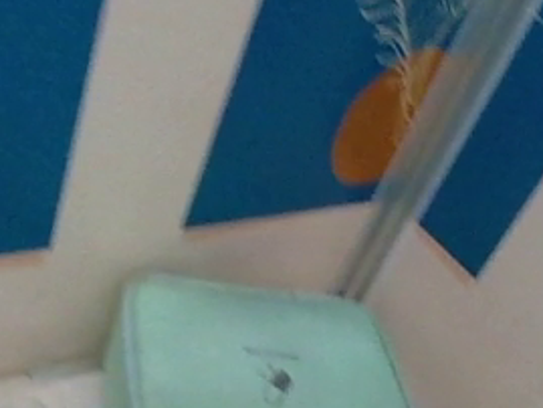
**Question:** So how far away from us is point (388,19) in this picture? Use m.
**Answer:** The depth is 0.711 m.

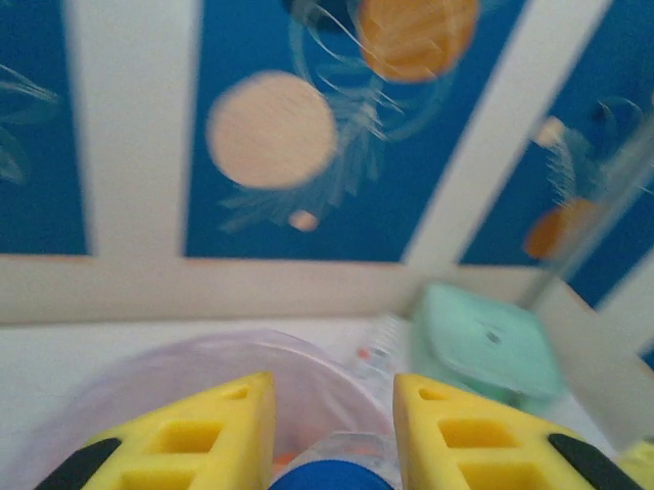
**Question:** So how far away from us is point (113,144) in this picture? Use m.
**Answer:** The depth is 0.507 m.

